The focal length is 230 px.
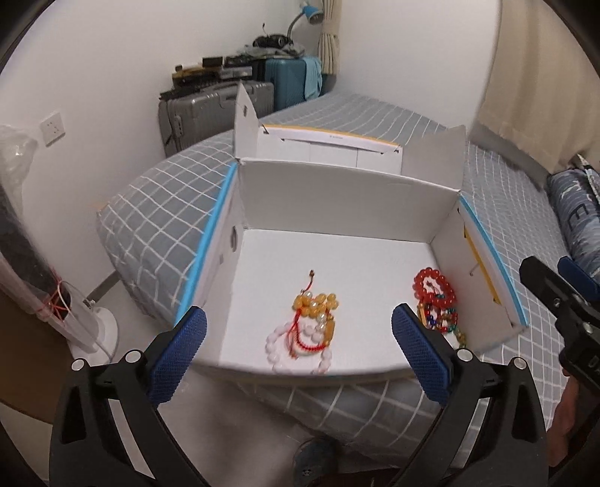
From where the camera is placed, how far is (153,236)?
0.33 meters

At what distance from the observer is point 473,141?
0.90 metres

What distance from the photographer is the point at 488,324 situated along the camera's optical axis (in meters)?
0.21

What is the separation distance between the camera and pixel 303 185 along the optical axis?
11.57 inches

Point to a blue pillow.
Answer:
(573, 209)

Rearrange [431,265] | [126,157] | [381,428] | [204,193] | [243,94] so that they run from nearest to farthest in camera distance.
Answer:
[381,428]
[243,94]
[431,265]
[204,193]
[126,157]

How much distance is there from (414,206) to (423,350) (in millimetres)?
289

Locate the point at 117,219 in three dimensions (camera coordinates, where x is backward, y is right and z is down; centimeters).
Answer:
(-35.7, -36.4, -5.4)

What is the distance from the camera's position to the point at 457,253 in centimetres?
29.3

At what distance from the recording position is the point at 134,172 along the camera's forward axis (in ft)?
2.38

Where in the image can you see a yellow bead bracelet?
[317,304]

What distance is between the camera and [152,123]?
2.230 feet

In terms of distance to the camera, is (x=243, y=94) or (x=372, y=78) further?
(x=372, y=78)

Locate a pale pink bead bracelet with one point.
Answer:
(271, 347)

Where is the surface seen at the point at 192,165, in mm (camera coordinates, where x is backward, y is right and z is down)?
(-465, -240, -183)

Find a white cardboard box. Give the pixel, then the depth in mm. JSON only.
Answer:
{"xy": [337, 195], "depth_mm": 305}

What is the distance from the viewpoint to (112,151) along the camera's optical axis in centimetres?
59.1

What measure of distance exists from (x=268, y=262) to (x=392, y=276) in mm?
181

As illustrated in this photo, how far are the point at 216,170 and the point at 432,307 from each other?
48.6cm

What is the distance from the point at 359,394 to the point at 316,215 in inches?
9.68

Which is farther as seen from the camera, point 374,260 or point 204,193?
point 204,193
